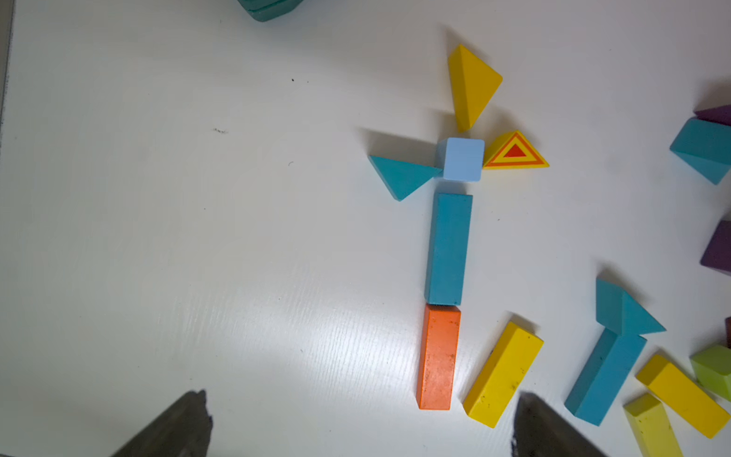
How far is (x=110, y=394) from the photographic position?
0.280 metres

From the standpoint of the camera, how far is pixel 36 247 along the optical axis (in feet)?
0.853

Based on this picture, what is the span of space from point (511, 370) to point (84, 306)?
38.2cm

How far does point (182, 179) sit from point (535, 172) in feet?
0.991

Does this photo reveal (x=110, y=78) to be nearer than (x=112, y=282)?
Yes

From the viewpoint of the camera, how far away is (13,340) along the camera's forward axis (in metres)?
0.269

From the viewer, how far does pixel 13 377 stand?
0.895 feet

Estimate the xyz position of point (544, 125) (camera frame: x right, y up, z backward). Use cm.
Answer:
(15.4, 8.3, -27.2)

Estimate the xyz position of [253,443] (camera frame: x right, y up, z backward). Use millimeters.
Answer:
(-106, -192, -294)

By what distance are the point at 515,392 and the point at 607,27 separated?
1.030ft

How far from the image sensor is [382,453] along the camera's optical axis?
11.95 inches

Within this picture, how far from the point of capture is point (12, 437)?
0.280 m

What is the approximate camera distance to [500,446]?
0.310 m

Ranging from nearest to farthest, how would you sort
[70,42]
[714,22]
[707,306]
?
[70,42], [714,22], [707,306]

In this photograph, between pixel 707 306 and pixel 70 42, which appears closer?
pixel 70 42

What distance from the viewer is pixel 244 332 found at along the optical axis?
280 mm

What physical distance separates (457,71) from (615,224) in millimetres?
196

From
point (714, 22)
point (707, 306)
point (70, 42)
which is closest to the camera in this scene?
point (70, 42)

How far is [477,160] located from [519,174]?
0.059 metres

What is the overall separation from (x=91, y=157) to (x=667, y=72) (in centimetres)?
48.9

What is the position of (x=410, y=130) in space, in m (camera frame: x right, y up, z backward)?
(0.038, 0.077, -0.266)

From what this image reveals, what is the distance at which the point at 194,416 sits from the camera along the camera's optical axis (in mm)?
86
